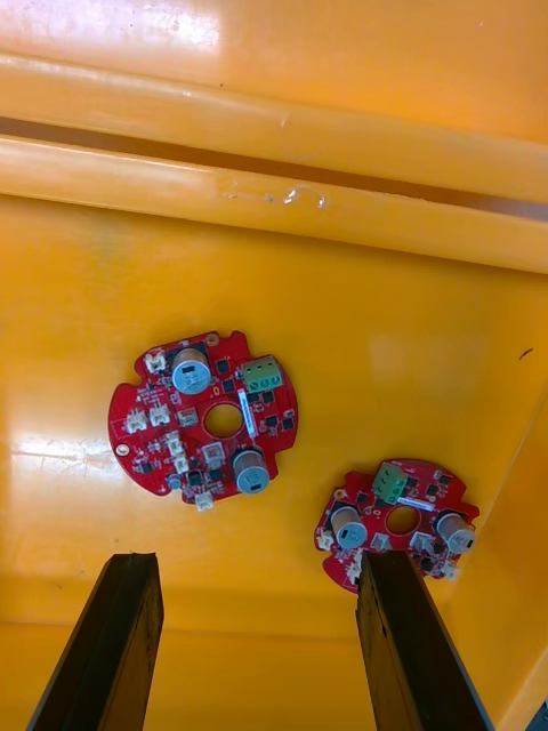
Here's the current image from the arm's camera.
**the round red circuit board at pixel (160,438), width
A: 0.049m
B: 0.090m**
B

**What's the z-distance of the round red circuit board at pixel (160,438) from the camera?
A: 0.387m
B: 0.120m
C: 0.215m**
C

